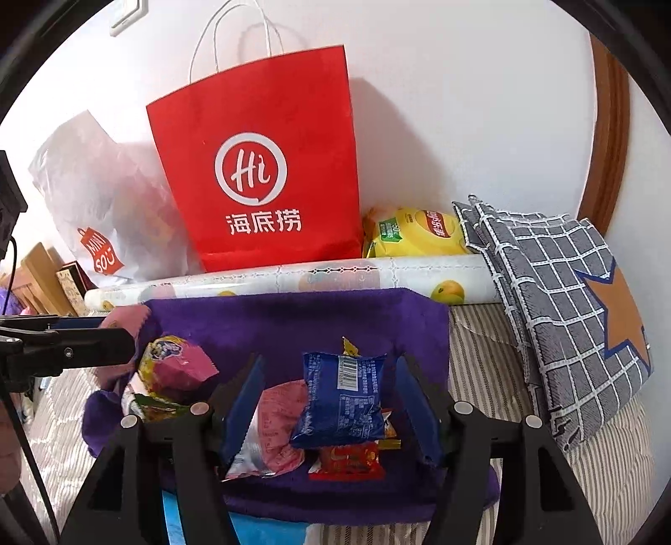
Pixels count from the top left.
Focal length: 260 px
What distance is there between the purple cloth located at x=294, y=319 and the patterned roll located at x=294, y=277? Use inches. A rough figure will do. Leave out the unit. Answer: 2
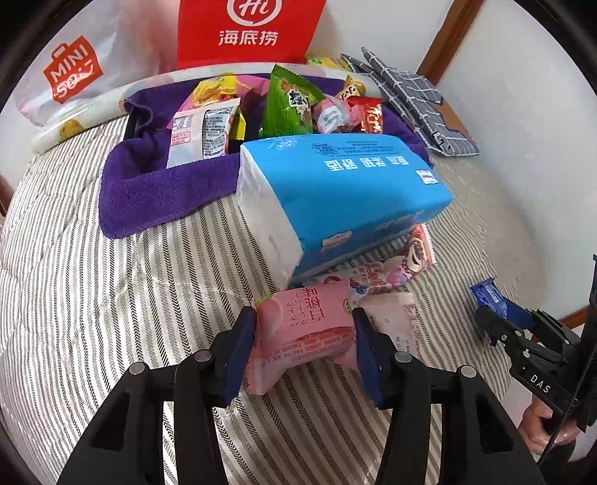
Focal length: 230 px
What distance is there between the tissue pack located at x=336, y=194 and the pink packet located at x=304, y=336? Use inches. A rough figure will do. Leave out the unit. Answer: 3
